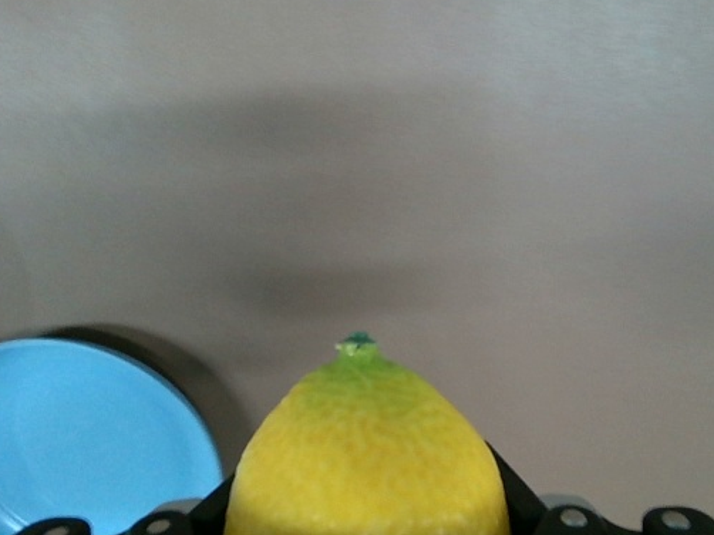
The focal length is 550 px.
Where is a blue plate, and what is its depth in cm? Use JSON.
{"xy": [73, 430], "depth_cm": 36.9}
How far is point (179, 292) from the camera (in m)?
0.346
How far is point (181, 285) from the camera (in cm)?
34.4
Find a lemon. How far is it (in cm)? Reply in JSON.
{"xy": [370, 493], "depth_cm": 9.5}
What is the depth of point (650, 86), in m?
0.300
